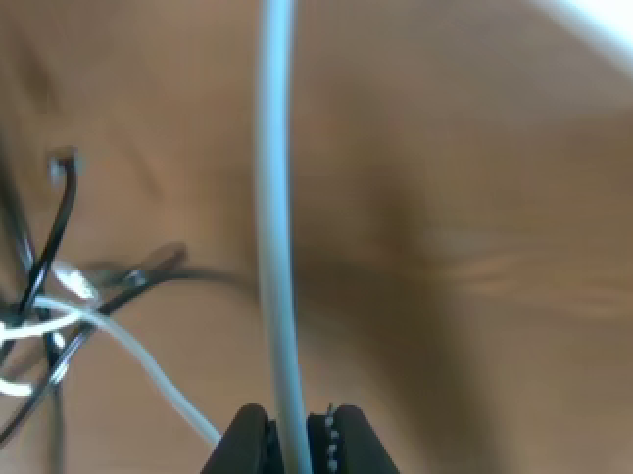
Is point x=312, y=457 set back farther from the camera than point x=559, y=157?
=> no
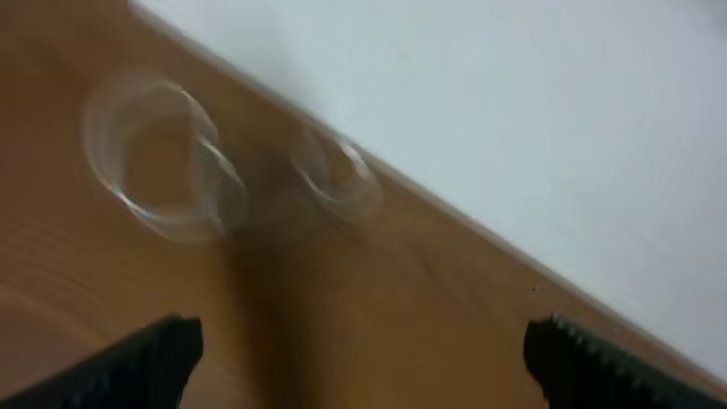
Is point x=548, y=302 set back farther from the camera than point x=450, y=34?
=> yes
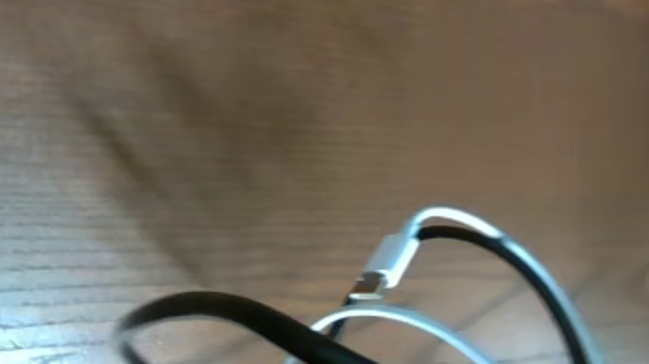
Is point x=422, y=165 set back farther from the camera than point x=215, y=257?
=> yes
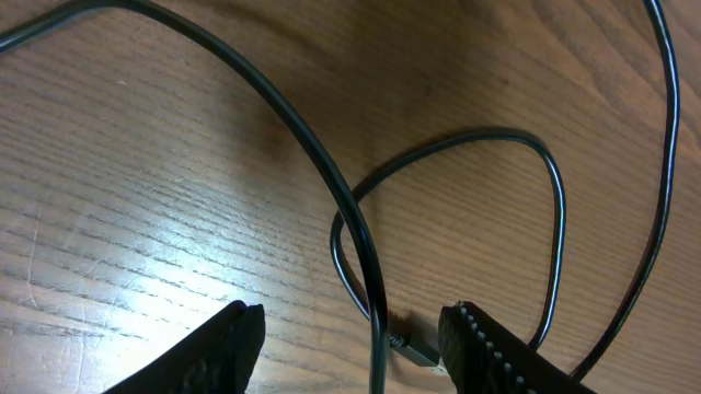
Is point x=334, y=111 set back farther from the camera than point x=650, y=316?
=> no
